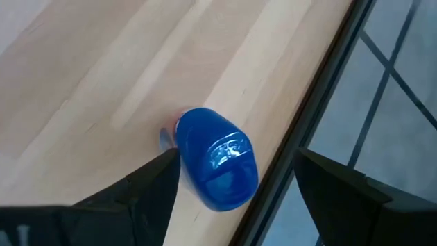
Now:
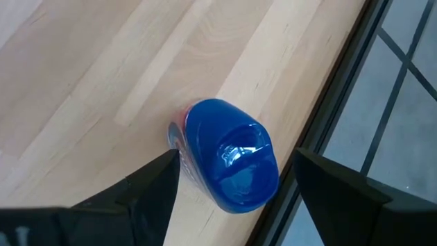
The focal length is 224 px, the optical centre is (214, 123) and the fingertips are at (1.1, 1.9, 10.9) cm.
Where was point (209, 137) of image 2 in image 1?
[197, 142]
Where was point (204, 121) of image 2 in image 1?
[193, 129]
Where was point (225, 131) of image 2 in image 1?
[212, 138]
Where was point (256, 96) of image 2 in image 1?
[243, 101]
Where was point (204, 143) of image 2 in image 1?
[193, 148]
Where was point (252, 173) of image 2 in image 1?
[235, 175]
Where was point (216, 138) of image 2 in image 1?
[203, 144]
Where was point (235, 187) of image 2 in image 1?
[220, 187]
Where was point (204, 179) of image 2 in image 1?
[192, 180]
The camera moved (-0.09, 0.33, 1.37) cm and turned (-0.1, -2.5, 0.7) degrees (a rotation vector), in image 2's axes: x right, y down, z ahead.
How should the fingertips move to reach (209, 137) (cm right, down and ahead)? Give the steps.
Match in image 1: (197, 142)
Lens distortion: small
Without the rotation = (197, 142) rotated by (0.1, 2.5, -0.7) degrees = (207, 142)
Parallax in y = 142 − 137 = 5 px, too small to triangulate
Estimated depth ≈ 11.3 cm
Right of the camera = (x − centre x) × depth ÷ focal length = (209 − 214) × 11.3 ÷ 224 = -0.3 cm
Down from the camera = (y − centre y) × depth ÷ focal length = (137 − 123) × 11.3 ÷ 224 = 0.7 cm
From the fingertips = (right, down, depth) − fingertips = (-0.3, 0.7, 11.3) − (1.1, 1.9, 10.9) = (-1.4, -1.2, 0.4) cm
Would the fingertips close on that exact spot? maybe
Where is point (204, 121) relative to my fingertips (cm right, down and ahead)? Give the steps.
Match in image 1: (193, 129)
Lens distortion: small
Without the rotation = (193, 129) rotated by (0.1, 2.5, -0.7) degrees = (203, 129)
Parallax in y = 129 − 121 = 8 px, too small to triangulate
Estimated depth ≈ 11.6 cm
Right of the camera = (x − centre x) × depth ÷ focal length = (204 − 214) × 11.6 ÷ 224 = -0.5 cm
Down from the camera = (y − centre y) × depth ÷ focal length = (121 − 123) × 11.6 ÷ 224 = -0.1 cm
From the fingertips = (right, down, depth) − fingertips = (-0.5, -0.1, 11.6) − (1.1, 1.9, 10.9) = (-1.6, -2.0, 0.7) cm
Would the fingertips close on that exact spot? maybe
